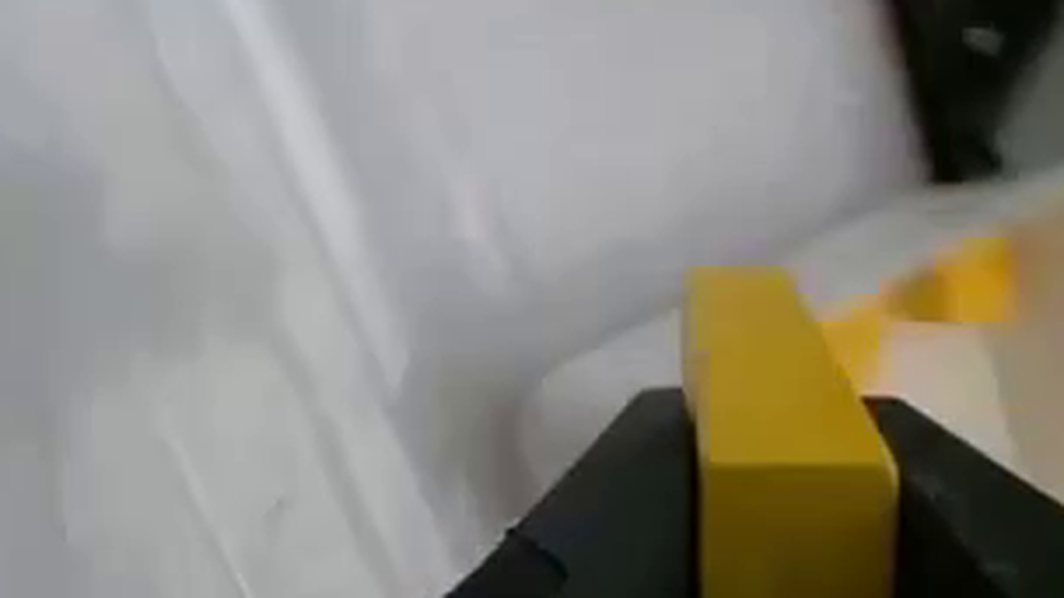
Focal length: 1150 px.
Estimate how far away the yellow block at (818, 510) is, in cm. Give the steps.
Physical size ≈ 1.4 cm
Opposite edges: (703, 515), (895, 507)
Size in pixels = √((895 − 703)² + (515 − 507)²) = 192 px
Depth = focal length × physical size / size in pixels = 1150 × 1.4 / 192 = 8.4 cm
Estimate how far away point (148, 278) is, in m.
0.289
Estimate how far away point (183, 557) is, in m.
0.294
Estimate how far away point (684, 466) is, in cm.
8.8
